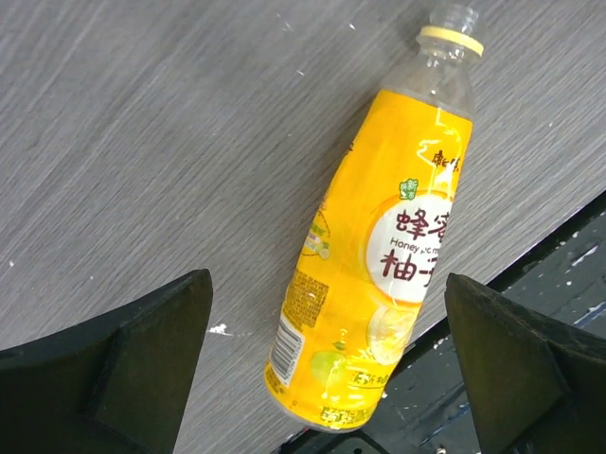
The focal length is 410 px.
Prompt: By how much should the gripper move forward to bring its tips level with the bottle seen at 358,286 in meters? Reply in plain English.
Response: I'd say 0.024 m.

Prompt: If you want to line up with the bottle seen at 358,286, is it a left or a right move? Reply in plain English.
Response: The bottle seen at 358,286? right.

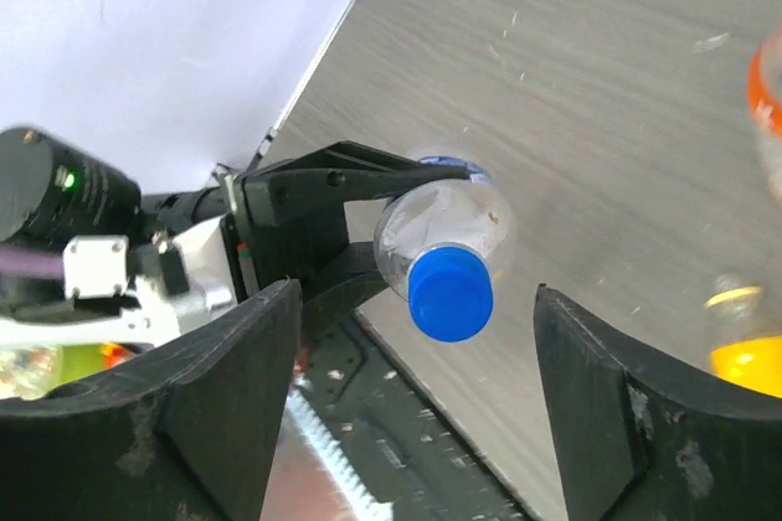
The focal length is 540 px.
Prompt: By how much should the gripper move forward to bring its tips level with the yellow label seen at 767,364 in meters? Reply in plain English.
Response: I'd say 0.056 m.

Prompt: If you want to line up with the blue cap seen at 449,280, is it a left or a right move? Reply in plain English.
Response: The blue cap seen at 449,280? right.

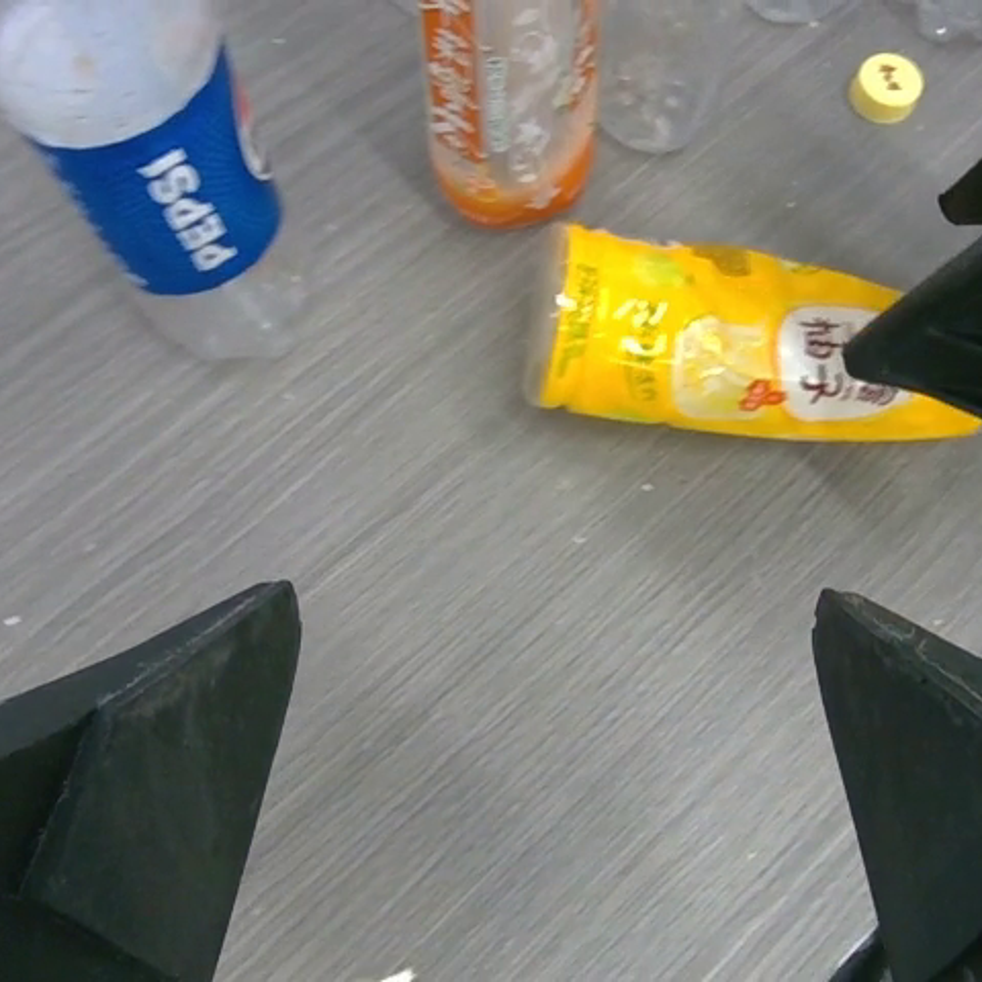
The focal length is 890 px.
Prompt: By how much should the gripper move forward to bring its tips level with the yellow cap seen at 884,91 in meters? Reply in plain English.
Response: I'd say 0.316 m.

Prompt: If you want to line up with the yellow cap seen at 884,91, is it a left or a right move? Reply in plain English.
Response: The yellow cap seen at 884,91? right.

